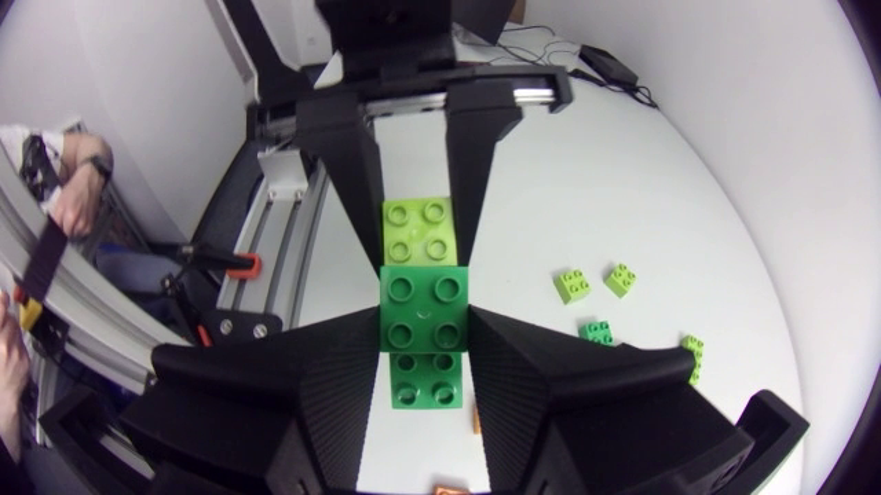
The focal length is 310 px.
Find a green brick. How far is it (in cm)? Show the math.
Pixel: (417, 219)
Edge pixels: (383, 234), (453, 231)
Apparent size = √((453 − 383)² + (234 − 231)²) = 70 px
Physical size ≈ 3.0 cm
Distance = focal length × physical size ÷ apparent size = 310 × 3.0 ÷ 70 = 13.3 cm
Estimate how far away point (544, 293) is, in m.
0.339
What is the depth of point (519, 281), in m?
0.349
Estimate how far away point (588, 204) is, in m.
0.435
